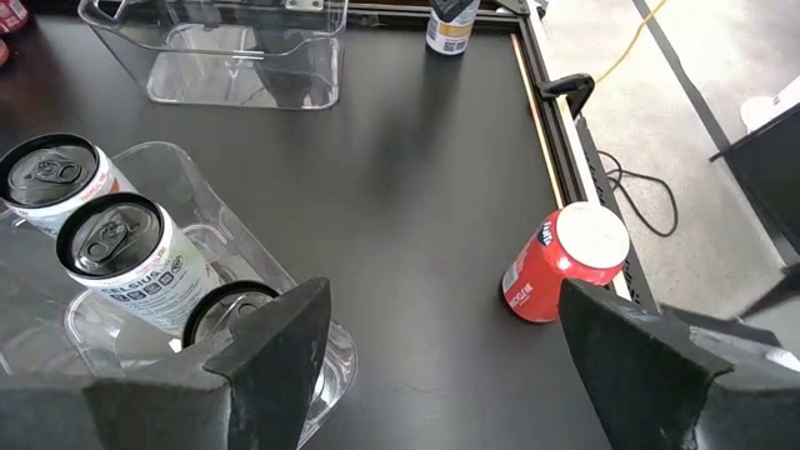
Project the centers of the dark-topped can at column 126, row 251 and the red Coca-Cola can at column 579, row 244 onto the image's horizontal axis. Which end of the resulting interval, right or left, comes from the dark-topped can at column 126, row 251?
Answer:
Left.
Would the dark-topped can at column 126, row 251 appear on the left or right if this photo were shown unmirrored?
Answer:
Left.
